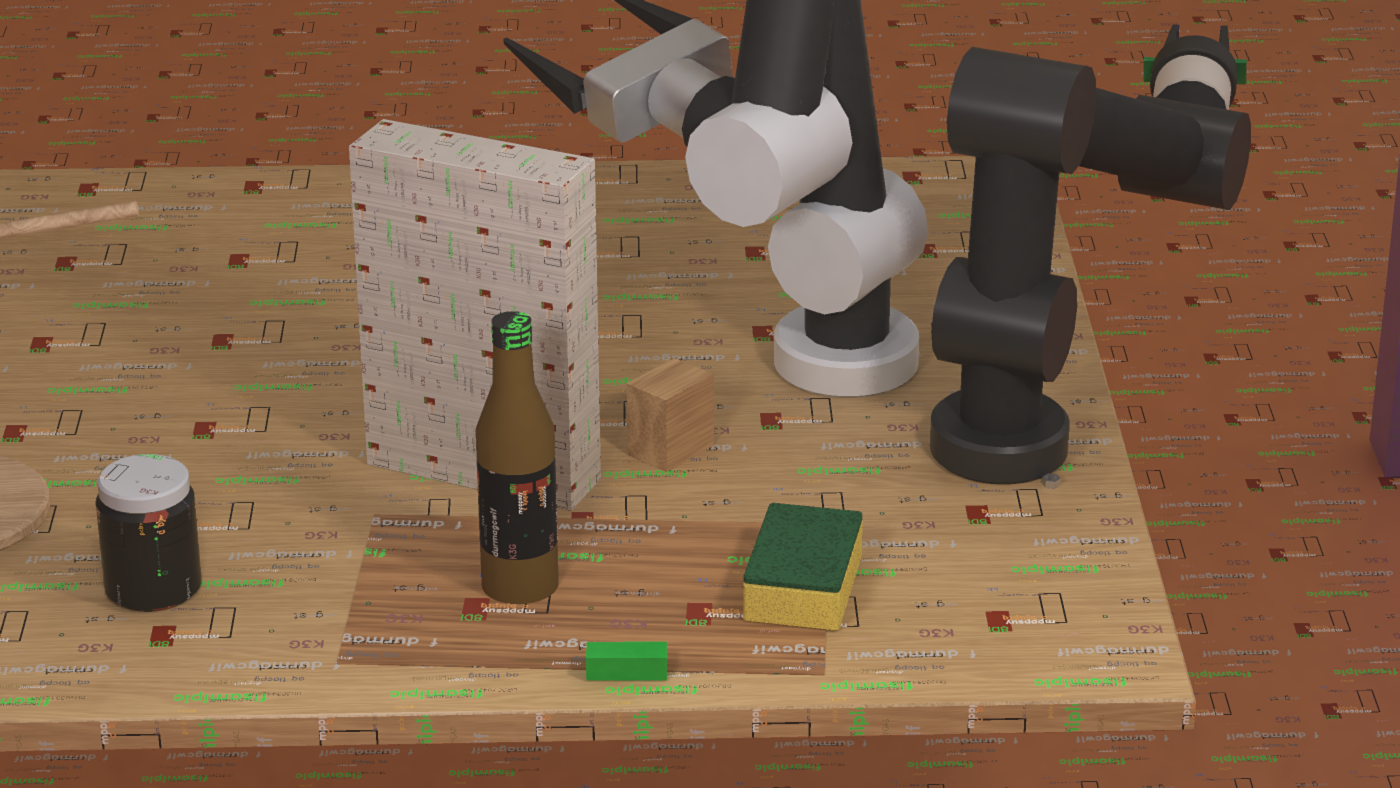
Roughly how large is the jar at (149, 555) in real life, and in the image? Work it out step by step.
Physical size ≈ 11.9 cm
Endpoints: (141, 455), (154, 611)
Size in pixels = √((154 - 141)² + (611 - 455)²) = 157 px
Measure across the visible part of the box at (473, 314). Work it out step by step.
Physical size ≈ 19.8 cm
Endpoints: (359, 317), (597, 312)
Size in pixels = √((597 - 359)² + (317 - 312)²) = 238 px
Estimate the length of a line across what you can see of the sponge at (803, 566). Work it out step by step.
Physical size ≈ 8.2 cm
Endpoints: (749, 560), (856, 572)
Size in pixels = √((856 - 749)² + (572 - 560)²) = 108 px
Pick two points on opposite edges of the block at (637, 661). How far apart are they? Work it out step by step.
Physical size ≈ 5.9 cm
Endpoints: (586, 661), (666, 661)
Size in pixels = 666 - 586 = 80 px
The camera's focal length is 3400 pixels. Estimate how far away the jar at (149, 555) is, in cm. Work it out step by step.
Distance = focal length · physical size / size in pixels = 3400 · 11.9 / 157 = 257.7 cm
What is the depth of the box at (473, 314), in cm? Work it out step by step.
Distance = focal length · physical size / size in pixels = 3400 · 19.8 / 238 = 282.9 cm
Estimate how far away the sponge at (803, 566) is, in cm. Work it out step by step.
Distance = focal length · physical size / size in pixels = 3400 · 8.2 / 108 = 258.1 cm
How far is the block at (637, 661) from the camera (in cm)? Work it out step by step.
Distance = focal length · physical size / size in pixels = 3400 · 5.9 / 80 = 250.8 cm
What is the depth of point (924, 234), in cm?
291.1
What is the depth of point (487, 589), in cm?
262.9
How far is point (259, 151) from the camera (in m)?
4.949
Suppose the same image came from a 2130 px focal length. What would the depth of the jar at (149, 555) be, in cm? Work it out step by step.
Distance = focal length · physical size / size in pixels = 2130 · 11.9 / 157 = 161.4 cm
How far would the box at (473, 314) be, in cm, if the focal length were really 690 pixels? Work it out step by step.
Distance = focal length · physical size / size in pixels = 690 · 19.8 / 238 = 57.4 cm
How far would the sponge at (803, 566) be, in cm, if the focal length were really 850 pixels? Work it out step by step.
Distance = focal length · physical size / size in pixels = 850 · 8.2 / 108 = 64.5 cm
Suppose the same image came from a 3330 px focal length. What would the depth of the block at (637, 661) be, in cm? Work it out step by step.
Distance = focal length · physical size / size in pixels = 3330 · 5.9 / 80 = 245.6 cm
